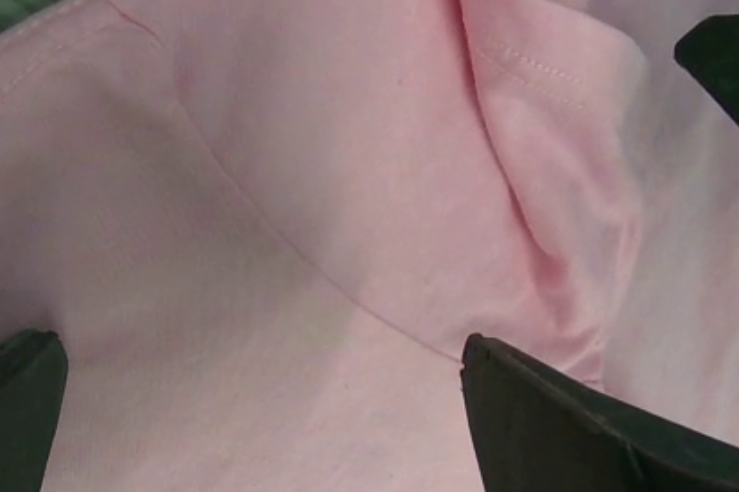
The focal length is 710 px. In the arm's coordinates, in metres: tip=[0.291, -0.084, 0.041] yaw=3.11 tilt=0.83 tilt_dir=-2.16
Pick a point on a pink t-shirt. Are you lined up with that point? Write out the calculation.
Pink t-shirt: at (372, 115)
Spot straight below the gripper: (210, 326)
Gap right in the image ≈ 0.044 m
Gap up in the image ≈ 0.049 m
Image right, in the arm's axes = (cos(yaw), sin(yaw)) = (cos(3.11), sin(3.11)) = (-1.000, 0.032)
Image up, in the arm's axes = (-sin(yaw), cos(yaw)) = (-0.032, -1.000)
Move = gap right × image right + gap up × image up = 0.044 × (-1.000, 0.032) + 0.049 × (-0.032, -1.000) = (-0.046, -0.048) m
Goal = tip + move = (0.291, -0.084) + (-0.046, -0.048) = (0.245, -0.132) m
Length of the move = √((-0.046)² + (-0.048)²) = 0.066 m
Lined up (within 0.02 m)? 0.066 ≥ 0.02, so no
